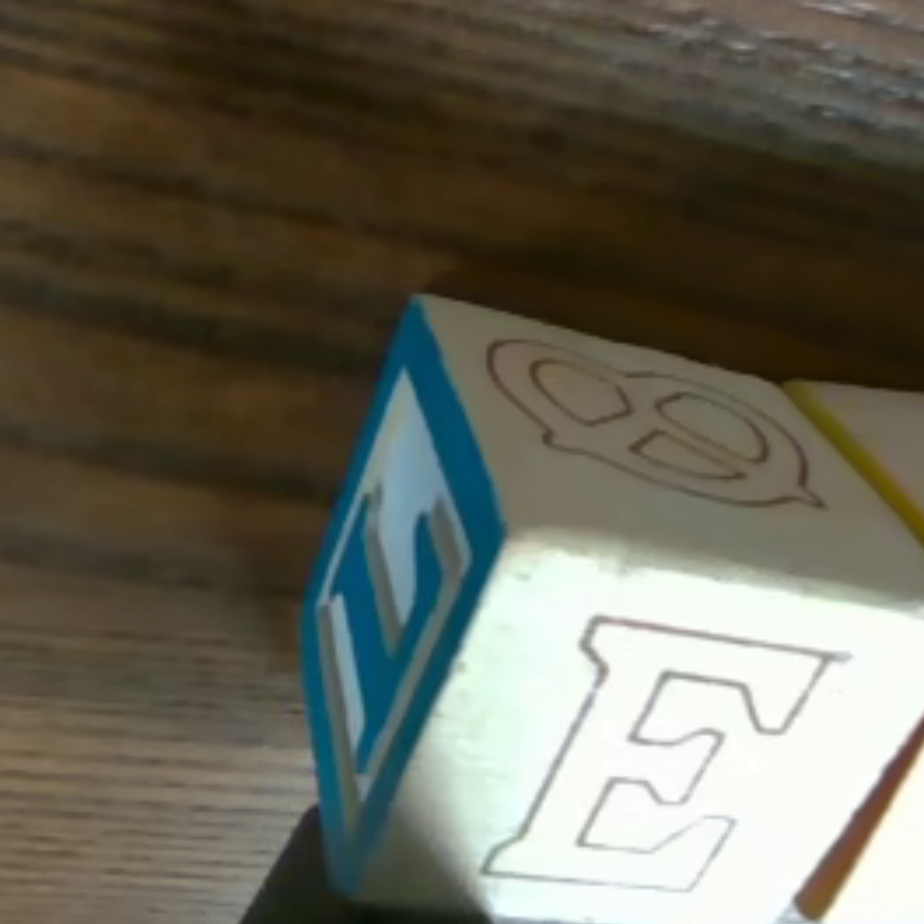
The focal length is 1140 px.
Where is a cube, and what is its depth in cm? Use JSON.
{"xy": [642, 628], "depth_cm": 6.1}
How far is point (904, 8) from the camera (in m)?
0.076
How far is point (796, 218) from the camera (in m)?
0.083
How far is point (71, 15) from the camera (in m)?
0.069
